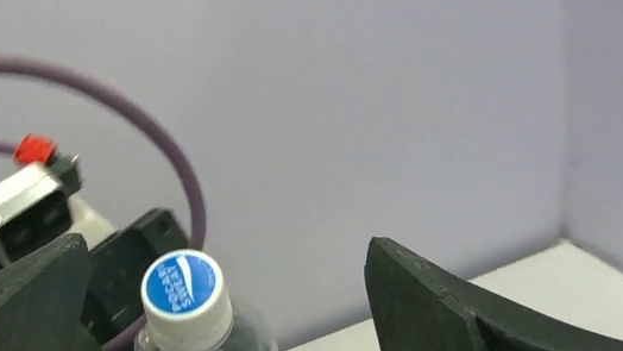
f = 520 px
Prompt: Does the blue label at 182,276 span less than 0.01 metres in width?
Response: no

Prompt: Considering only the vertical axis of the image, is the blue label at 182,276 down or up from the bottle at 207,350?
Response: up

